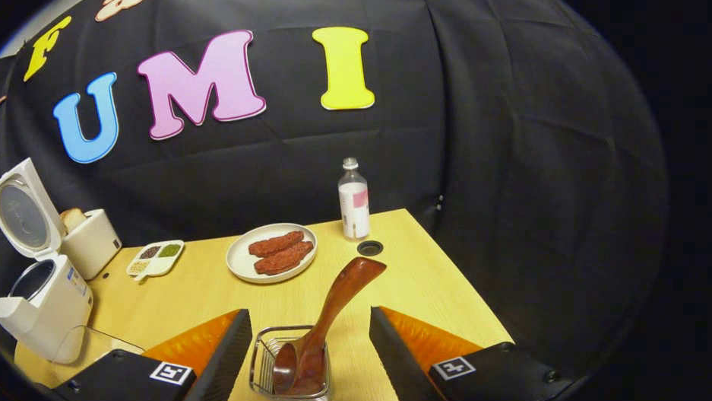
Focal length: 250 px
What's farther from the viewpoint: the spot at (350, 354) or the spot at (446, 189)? The spot at (446, 189).
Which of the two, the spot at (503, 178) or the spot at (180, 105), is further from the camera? The spot at (503, 178).
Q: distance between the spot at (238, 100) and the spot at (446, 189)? 77.4 cm.
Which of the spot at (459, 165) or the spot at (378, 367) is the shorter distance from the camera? The spot at (378, 367).
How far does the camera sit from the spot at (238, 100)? 54.2 cm.
